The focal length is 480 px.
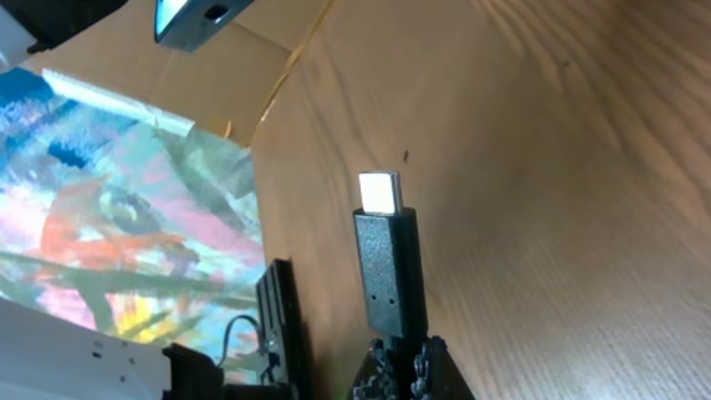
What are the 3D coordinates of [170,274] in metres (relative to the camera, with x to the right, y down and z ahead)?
(-0.435, 0.176, 1.160)

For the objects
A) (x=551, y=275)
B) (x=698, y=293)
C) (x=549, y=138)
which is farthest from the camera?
(x=549, y=138)

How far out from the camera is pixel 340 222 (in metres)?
0.565

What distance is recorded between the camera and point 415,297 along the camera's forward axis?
0.087 meters

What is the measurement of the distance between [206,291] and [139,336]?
0.756ft

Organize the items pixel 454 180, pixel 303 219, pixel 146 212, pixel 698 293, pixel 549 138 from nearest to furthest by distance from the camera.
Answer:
pixel 698 293 < pixel 549 138 < pixel 454 180 < pixel 303 219 < pixel 146 212

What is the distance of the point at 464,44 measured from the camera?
1.522ft

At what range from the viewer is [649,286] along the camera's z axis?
25.6cm

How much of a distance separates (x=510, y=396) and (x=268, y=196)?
544 mm

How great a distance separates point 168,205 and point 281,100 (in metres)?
0.358

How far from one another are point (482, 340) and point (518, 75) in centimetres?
21.7

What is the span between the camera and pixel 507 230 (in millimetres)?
355

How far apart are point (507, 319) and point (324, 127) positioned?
422mm

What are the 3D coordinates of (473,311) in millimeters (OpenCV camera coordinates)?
(91, 86, 360)

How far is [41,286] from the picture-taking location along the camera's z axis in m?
1.096

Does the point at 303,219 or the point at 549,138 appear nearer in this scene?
the point at 549,138

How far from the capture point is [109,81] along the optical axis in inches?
32.43

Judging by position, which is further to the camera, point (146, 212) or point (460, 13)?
point (146, 212)

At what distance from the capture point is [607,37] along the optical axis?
12.87 inches

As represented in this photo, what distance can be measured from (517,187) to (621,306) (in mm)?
121

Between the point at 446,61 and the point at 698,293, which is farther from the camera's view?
the point at 446,61

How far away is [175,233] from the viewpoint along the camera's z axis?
1.081 metres

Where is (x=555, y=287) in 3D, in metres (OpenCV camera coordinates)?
(0.133, 0.058, 0.306)
